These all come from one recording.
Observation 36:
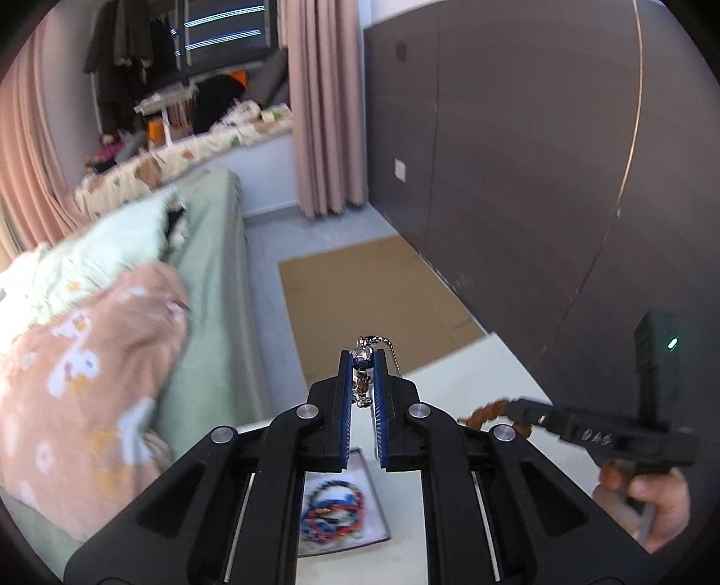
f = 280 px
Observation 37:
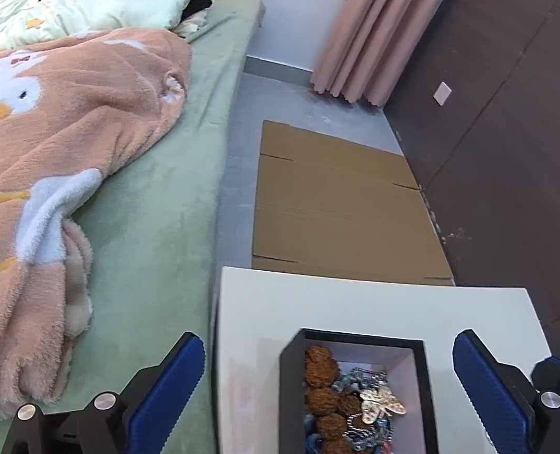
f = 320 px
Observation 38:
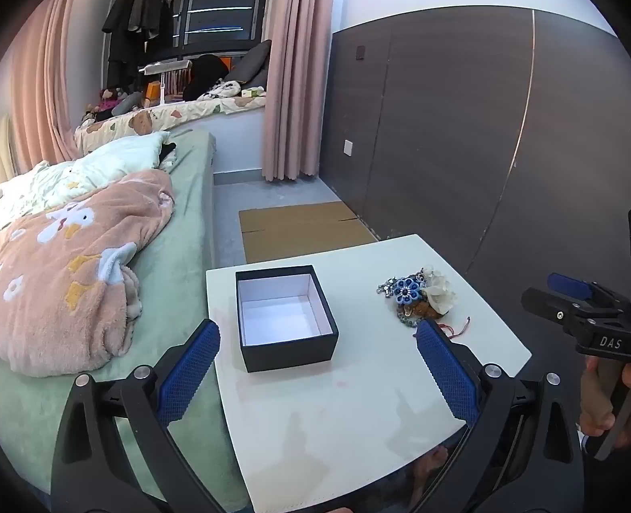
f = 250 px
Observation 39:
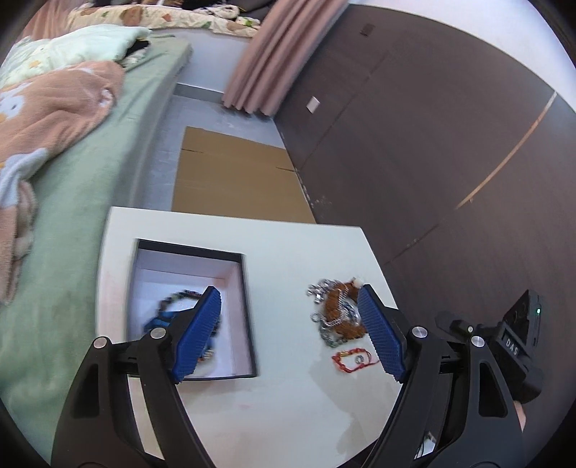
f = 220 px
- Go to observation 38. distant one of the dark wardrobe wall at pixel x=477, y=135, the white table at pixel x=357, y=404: The dark wardrobe wall
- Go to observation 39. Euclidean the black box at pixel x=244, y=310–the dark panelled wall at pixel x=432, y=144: 780 millimetres
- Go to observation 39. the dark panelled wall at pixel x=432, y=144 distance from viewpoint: 608 millimetres
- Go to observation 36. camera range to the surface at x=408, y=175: 1230 millimetres
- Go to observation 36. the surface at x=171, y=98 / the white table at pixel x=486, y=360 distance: 1852 millimetres
